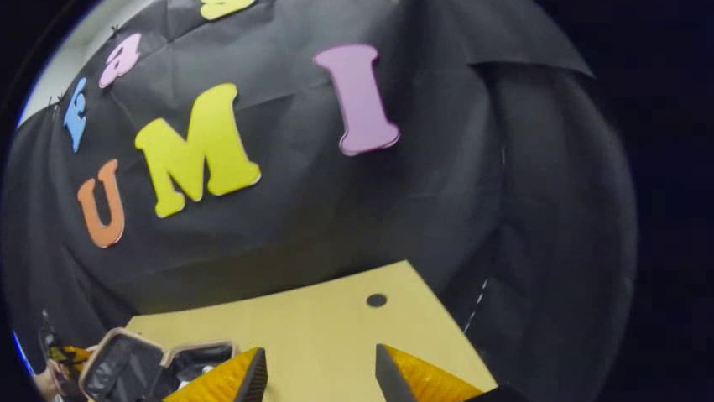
[request] Measure pixel (x=179, y=124) to pixel (x=535, y=331), straight line. (in centimeters) Leave out the unit.
[reply] 130.9
[request] Can you tell how far pixel (x=179, y=124) is from the camera (centimeters)? Leave out the unit.
[reply] 57.4
[request] Please identify which of pixel (x=273, y=374) and pixel (x=306, y=91) is nearest the camera.
[reply] pixel (x=273, y=374)
[request] Give me the range from the camera to pixel (x=399, y=79). (in centimeters) Leave out the unit.
[reply] 65.1
[request] Say whether pixel (x=231, y=271) is located less than 50 cm from the camera that shot this. True or false?
[reply] false
[request] Find the depth of pixel (x=292, y=161). (in centimeters) Leave out the unit.
[reply] 65.1
